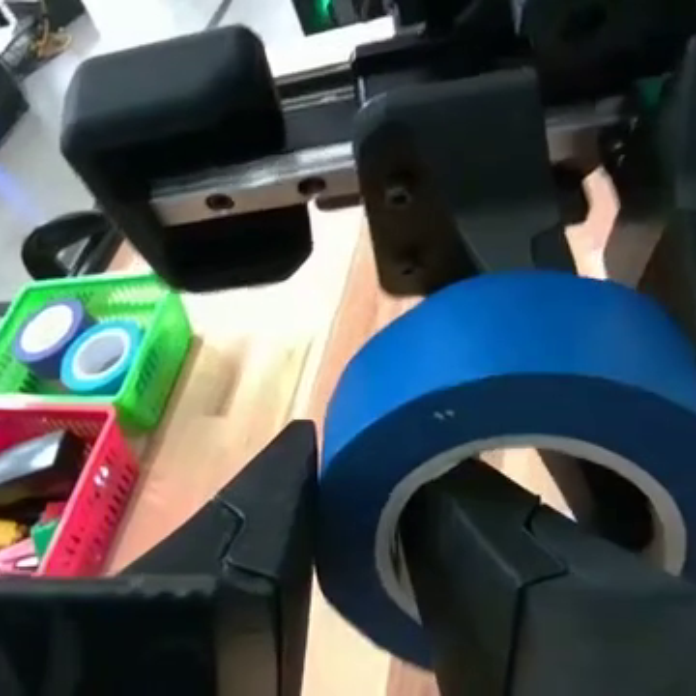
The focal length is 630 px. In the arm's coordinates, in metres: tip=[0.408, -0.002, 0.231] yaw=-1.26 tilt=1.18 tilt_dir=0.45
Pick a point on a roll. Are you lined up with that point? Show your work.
Roll: at (524, 405)
Going straight down, the gripper lands at: (356, 465)
Error right in the picture ≈ 0.027 m
Error up in the picture ≈ -0.014 m, after correcting for the viewing angle (in raw pixels, the point is above the landing spot)
Picture right, in the arm's axes = (cos(yaw), sin(yaw)) = (cos(-1.26), sin(-1.26)) = (0.306, -0.952)
Picture up, in the arm's axes = (-sin(yaw), cos(yaw)) = (0.952, 0.306)
Move = error right · picture right + error up · picture up = 0.027 · (0.306, -0.952) + (-0.014) · (0.952, 0.306) = (-0.005, -0.030) m
Target = tip + move = (0.408, -0.002) + (-0.005, -0.030) = (0.403, -0.032) m
Length of the move = √((-0.005)² + (-0.030)²) = 0.030 m
Lined up (within 0.02 m)? 0.030 ≥ 0.02, so no
